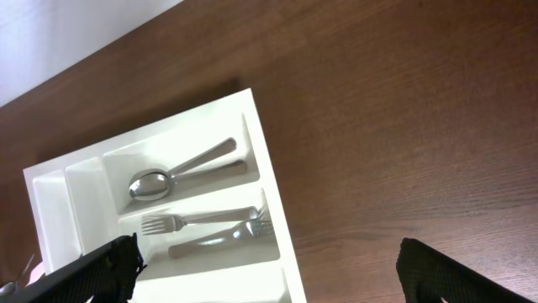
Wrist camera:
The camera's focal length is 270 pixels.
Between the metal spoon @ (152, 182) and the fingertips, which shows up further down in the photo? In the photo, the fingertips appear further down.
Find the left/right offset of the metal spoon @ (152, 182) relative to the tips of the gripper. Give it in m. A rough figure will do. It comes to 0.18 m left.
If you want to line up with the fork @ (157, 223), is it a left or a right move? Left.
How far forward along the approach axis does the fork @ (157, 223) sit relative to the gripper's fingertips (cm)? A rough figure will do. It's 27 cm.
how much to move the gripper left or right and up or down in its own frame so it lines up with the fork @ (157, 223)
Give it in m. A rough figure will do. The gripper should go 0.18 m left and 0.21 m down.
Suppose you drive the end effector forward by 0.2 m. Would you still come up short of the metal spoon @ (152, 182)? yes
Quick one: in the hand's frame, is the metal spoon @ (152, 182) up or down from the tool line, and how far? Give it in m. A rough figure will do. It's 0.15 m down.
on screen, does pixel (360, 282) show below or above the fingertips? Pixel (360, 282) appears below the fingertips in the shot.
